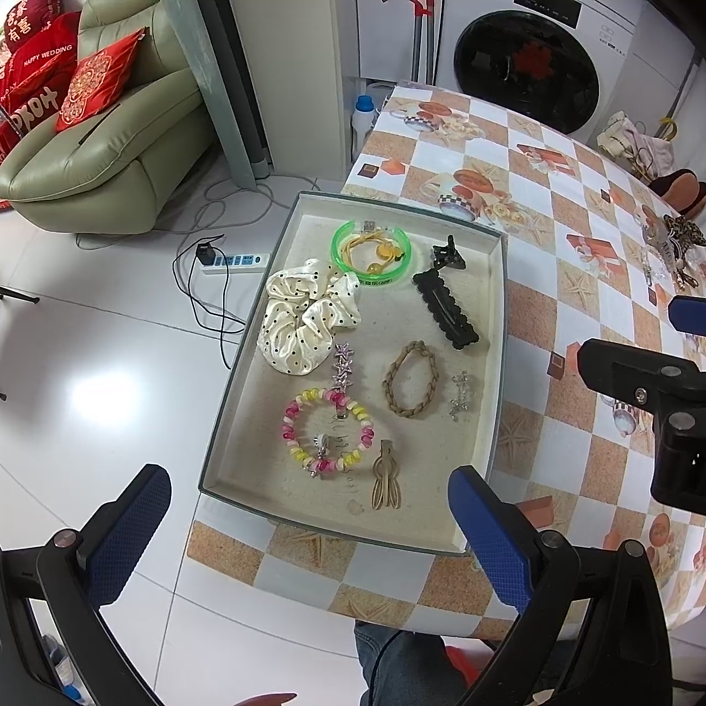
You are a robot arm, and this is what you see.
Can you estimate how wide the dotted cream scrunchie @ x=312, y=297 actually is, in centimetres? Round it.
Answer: 8 cm
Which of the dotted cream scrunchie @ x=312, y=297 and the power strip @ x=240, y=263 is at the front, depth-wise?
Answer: the dotted cream scrunchie
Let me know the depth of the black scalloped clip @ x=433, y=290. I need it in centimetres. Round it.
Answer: 29 cm
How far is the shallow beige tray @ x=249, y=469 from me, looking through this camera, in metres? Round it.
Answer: 0.27 m
